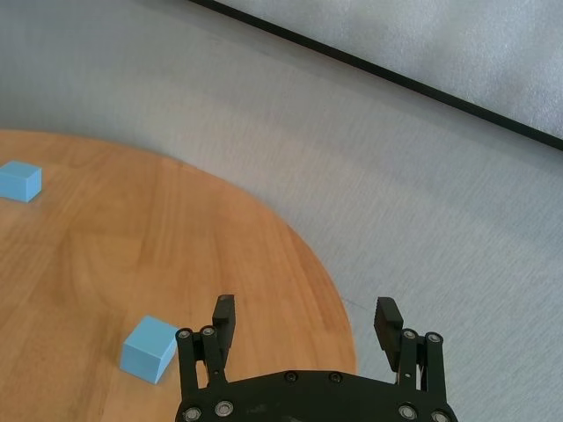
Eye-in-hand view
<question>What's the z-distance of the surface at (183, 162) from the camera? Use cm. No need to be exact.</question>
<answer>~59 cm</answer>
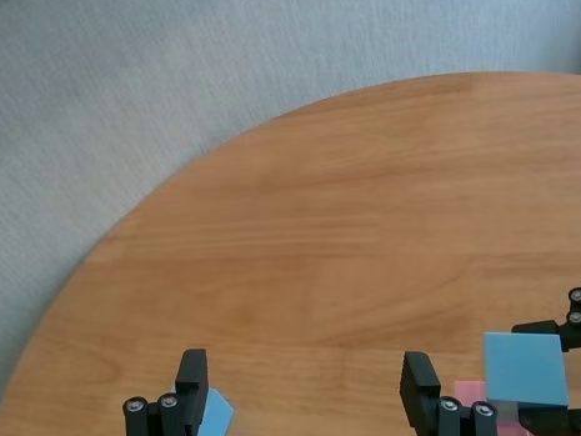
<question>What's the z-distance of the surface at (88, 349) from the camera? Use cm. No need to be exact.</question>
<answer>~38 cm</answer>
